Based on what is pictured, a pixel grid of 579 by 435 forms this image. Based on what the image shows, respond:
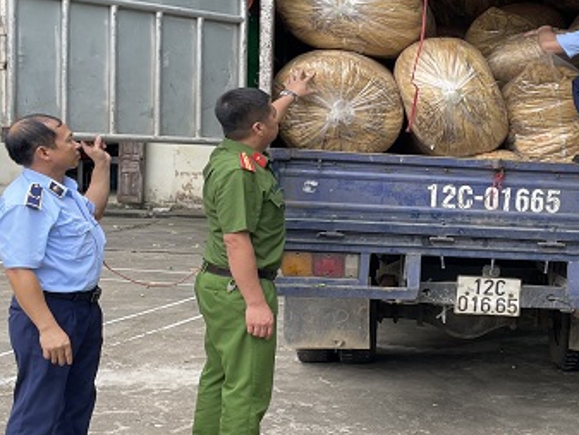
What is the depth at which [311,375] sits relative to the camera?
5.54 meters

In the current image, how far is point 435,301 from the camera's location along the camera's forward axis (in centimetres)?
425

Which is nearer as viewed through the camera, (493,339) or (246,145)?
(246,145)

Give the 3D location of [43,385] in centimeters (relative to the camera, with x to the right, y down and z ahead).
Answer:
(-83, 58, 342)

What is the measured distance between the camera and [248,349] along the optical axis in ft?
11.6

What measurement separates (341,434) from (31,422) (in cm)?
153

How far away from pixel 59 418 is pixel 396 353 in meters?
2.95

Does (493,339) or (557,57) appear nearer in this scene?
(557,57)

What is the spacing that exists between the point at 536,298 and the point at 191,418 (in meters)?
1.81

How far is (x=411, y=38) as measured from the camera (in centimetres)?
473

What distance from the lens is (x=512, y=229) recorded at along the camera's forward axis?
4.13 metres

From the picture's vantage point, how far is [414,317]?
5.03m

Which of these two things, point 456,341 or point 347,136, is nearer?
point 347,136

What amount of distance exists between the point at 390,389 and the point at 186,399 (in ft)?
3.59

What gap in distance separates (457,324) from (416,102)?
1195 mm

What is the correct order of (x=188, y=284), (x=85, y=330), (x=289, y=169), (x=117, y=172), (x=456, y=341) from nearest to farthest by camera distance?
1. (x=85, y=330)
2. (x=289, y=169)
3. (x=456, y=341)
4. (x=188, y=284)
5. (x=117, y=172)

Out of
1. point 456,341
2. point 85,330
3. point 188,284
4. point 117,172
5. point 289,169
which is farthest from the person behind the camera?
point 117,172

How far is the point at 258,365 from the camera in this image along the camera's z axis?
356cm

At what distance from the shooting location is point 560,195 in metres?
4.11

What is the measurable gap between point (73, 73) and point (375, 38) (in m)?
1.43

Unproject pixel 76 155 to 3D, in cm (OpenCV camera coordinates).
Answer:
(-77, -23, 362)

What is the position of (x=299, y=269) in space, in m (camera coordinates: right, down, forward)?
(0.05, 0.24, 4.34)

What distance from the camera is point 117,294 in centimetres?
878
